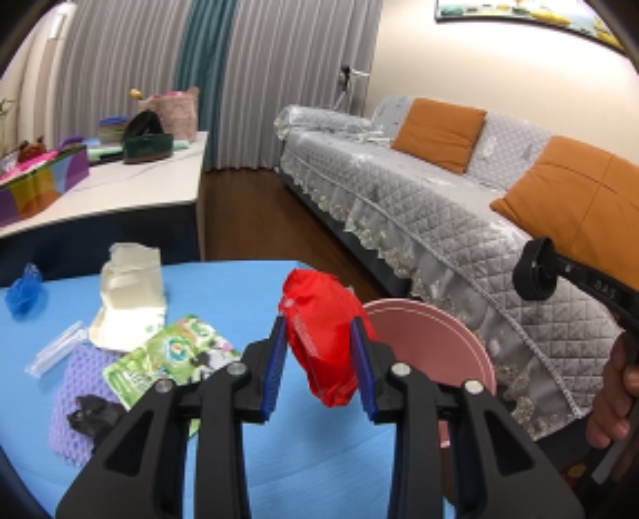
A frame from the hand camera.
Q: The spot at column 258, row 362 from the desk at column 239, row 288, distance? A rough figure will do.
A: 0.23 m
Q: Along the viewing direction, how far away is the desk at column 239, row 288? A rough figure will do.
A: 0.30 m
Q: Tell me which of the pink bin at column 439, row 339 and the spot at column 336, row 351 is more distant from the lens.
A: the pink bin at column 439, row 339
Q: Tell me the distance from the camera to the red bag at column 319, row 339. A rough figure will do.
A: 0.11 m
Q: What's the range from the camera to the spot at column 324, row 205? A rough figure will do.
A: 1.06 m
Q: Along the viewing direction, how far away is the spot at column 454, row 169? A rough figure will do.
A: 1.01 m
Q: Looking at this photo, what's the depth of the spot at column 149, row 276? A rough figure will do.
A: 0.23 m
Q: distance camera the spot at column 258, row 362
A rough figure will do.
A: 0.08 m
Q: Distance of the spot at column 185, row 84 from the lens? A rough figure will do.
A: 1.33 m
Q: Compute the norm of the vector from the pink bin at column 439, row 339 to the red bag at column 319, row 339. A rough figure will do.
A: 0.36 m
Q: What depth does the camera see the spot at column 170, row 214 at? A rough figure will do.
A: 0.27 m
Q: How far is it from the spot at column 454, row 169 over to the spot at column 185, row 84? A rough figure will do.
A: 1.97 m
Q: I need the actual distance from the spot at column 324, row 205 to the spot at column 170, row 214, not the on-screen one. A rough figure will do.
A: 0.84 m
